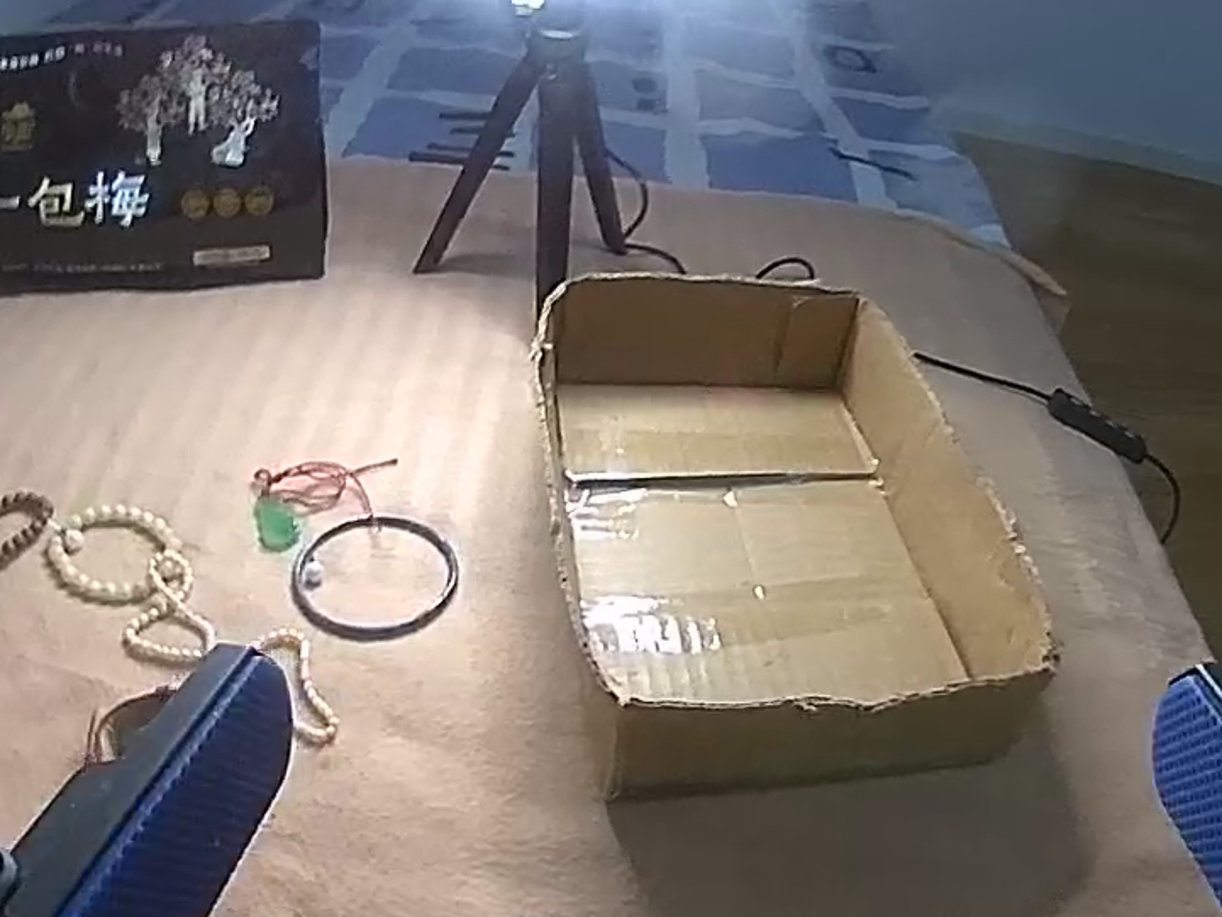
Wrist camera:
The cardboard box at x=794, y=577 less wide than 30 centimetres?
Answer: yes
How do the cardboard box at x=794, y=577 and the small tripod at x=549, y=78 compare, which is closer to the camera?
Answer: The cardboard box is nearer the lens.
